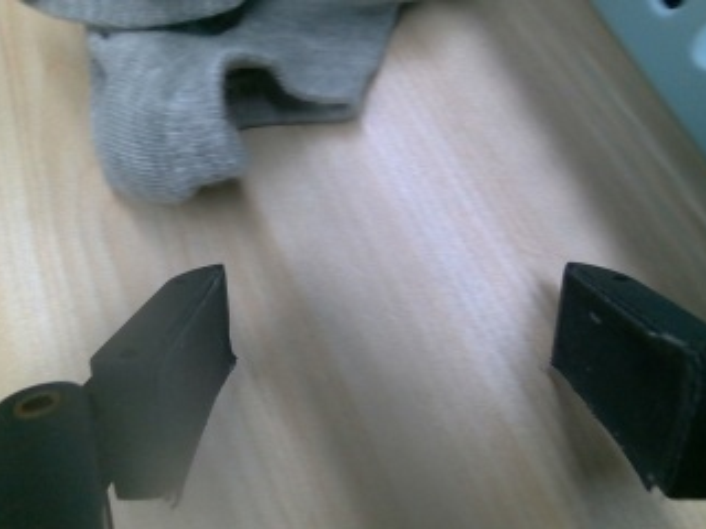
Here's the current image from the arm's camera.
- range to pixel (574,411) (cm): 10
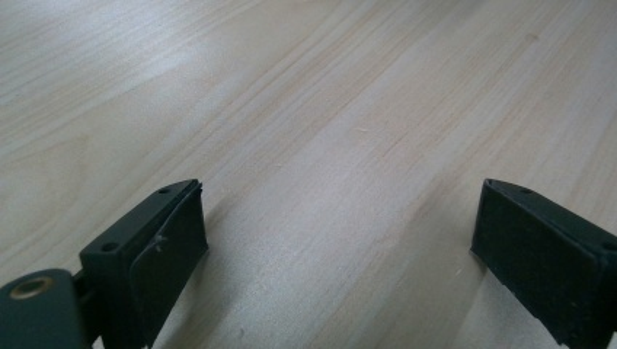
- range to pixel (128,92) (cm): 14
